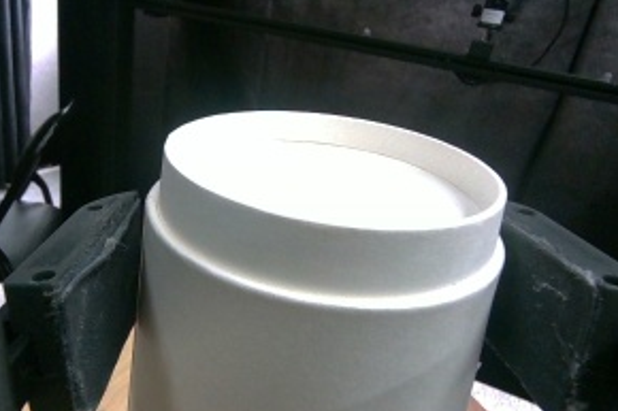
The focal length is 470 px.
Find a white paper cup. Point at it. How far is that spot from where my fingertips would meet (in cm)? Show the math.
Where the fingertips would meet: pixel (299, 240), depth: about 11.4 cm
White paper cup: pixel (324, 252), depth: about 6.3 cm
Forward = object depth - fingertip depth = 6.3 - 11.4 = -5.1 cm
Right of the fingertips: about -0.1 cm
Down from the fingertips: about -0.2 cm
Straight-line distance = sqrt(forward^2 + right^2 + down^2) = sqrt((-5.1)^2 + (-0.1)^2 + (-0.2)^2) = 5.1 cm
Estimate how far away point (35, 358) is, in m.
0.071
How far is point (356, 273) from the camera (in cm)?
6.4
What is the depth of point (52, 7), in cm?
232.8
